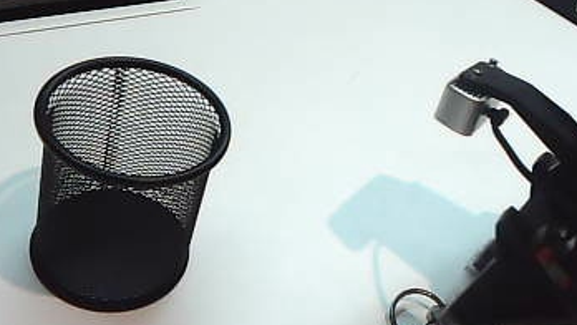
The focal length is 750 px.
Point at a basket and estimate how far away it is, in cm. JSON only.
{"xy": [126, 181], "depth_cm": 32.6}
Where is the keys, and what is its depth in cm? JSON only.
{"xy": [418, 319], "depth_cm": 43.4}
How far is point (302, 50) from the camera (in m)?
0.624
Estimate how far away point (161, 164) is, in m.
0.411
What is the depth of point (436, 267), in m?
0.471
